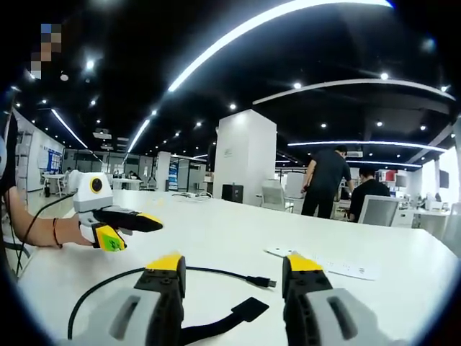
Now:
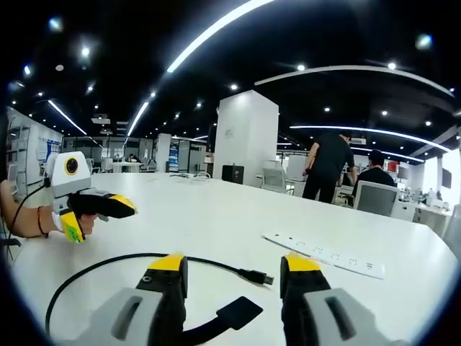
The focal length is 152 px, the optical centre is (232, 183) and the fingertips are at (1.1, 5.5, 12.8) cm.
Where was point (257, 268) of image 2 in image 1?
[261, 275]
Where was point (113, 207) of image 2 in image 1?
[140, 223]
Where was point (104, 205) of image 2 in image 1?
[131, 221]
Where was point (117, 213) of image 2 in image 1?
[144, 228]
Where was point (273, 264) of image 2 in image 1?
[274, 272]
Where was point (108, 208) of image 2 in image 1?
[135, 223]
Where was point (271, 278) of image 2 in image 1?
[275, 282]
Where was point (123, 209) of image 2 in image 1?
[151, 224]
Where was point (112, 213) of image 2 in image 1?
[139, 228]
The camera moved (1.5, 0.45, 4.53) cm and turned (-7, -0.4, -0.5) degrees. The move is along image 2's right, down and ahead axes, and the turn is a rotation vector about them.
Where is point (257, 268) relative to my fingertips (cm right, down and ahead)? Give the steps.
In image 1: (261, 275)
Lens distortion: too large to triangulate
Estimated depth ~ 21.4 cm
Right of the camera ~ 4.0 cm
Down from the camera ~ 13.8 cm
From the fingertips = (right, down, depth) - fingertips = (4.0, 13.8, 21.4) - (1.1, 5.5, 12.8) = (2.9, 8.3, 8.6) cm
Between the fingers? no
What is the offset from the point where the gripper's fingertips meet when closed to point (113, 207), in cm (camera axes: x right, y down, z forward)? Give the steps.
In image 1: (140, 223)
Lens distortion: too large to triangulate
Estimated depth ~ 14.8 cm
Right of the camera ~ -15.1 cm
Down from the camera ~ 3.1 cm
From the fingertips = (right, down, depth) - fingertips = (-15.1, 3.1, 14.8) - (1.1, 5.5, 12.8) = (-16.2, -2.4, 2.0) cm
Between the fingers? no
